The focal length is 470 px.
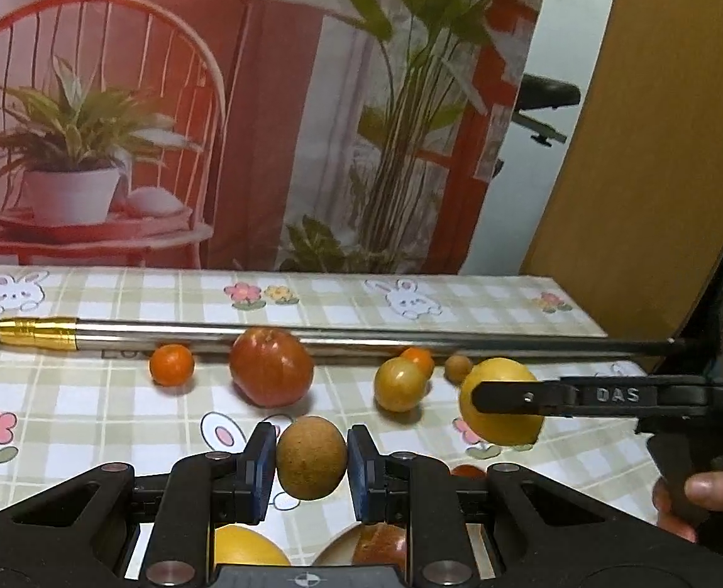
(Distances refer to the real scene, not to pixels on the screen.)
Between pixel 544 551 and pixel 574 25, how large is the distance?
1.401 metres

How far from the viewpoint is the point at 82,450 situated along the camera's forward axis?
27.6cm

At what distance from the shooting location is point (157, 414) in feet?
1.071

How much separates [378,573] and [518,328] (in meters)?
0.553

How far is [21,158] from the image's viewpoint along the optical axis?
0.487 metres

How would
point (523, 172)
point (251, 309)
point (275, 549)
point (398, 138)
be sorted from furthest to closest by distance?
1. point (523, 172)
2. point (398, 138)
3. point (251, 309)
4. point (275, 549)

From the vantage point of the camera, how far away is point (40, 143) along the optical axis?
0.491 m

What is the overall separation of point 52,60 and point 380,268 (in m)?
0.625

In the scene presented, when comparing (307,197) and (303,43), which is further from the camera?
(307,197)

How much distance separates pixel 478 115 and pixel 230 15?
1.441ft

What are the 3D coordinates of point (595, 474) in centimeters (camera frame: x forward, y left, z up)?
(38.4, -22.8, -16.6)

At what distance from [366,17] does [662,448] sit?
625mm

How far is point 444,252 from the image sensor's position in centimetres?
87.8

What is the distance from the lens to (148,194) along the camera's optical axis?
0.607m

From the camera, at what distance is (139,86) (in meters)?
0.516

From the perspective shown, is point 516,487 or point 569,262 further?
point 569,262

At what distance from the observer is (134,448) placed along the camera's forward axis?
0.293 m

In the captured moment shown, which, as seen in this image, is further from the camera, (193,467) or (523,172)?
(523,172)

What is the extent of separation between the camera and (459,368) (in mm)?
446

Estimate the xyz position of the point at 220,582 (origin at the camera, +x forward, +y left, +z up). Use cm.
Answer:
(5.6, 2.0, -4.2)

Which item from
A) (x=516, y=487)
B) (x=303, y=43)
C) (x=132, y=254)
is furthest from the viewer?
(x=132, y=254)

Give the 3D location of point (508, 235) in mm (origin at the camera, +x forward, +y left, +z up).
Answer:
(1158, -377, 151)

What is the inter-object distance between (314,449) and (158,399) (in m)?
0.250
